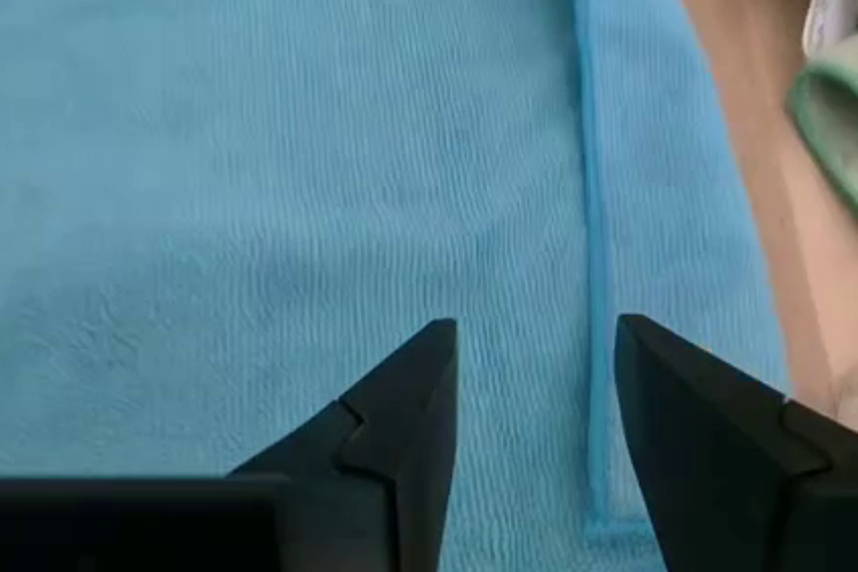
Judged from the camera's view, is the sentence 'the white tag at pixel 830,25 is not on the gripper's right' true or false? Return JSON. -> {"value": "false"}
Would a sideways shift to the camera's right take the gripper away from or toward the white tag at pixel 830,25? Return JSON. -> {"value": "toward"}
